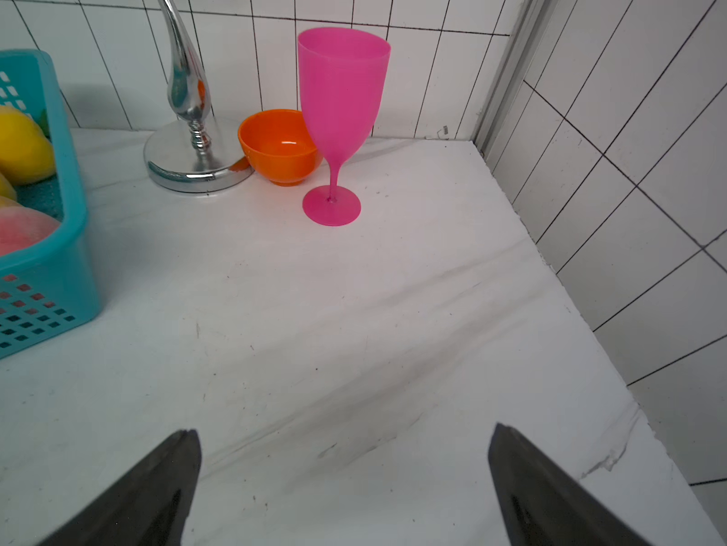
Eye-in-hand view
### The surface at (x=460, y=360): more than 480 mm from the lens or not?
no

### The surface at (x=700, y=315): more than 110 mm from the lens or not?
yes

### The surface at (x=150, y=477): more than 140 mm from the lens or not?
no

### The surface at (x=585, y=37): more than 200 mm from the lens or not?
yes

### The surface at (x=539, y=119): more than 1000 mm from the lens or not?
no

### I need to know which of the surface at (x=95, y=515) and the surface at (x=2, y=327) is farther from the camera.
the surface at (x=2, y=327)

